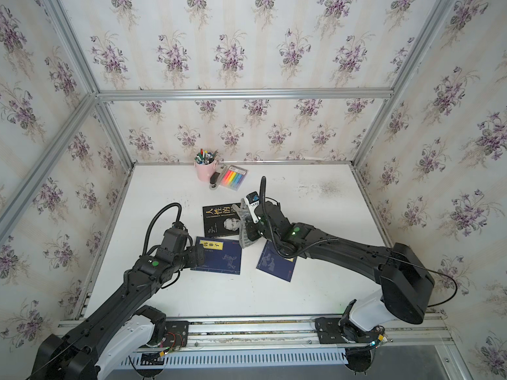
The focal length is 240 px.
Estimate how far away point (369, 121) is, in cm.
109.3
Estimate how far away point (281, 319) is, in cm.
78.2
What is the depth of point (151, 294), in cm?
55.5
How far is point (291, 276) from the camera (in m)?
0.864
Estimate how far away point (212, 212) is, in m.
1.026
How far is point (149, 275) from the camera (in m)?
0.555
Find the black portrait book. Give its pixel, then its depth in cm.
(219, 220), 100.8 cm
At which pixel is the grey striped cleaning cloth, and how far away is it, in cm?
(241, 210), 83.6 cm
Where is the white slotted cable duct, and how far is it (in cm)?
(336, 355), 71.7 cm
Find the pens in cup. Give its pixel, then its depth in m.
(205, 157), 1.124 m
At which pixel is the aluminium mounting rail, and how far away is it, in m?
(238, 334), 0.763 m
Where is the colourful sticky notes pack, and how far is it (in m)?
(232, 179), 1.158 m
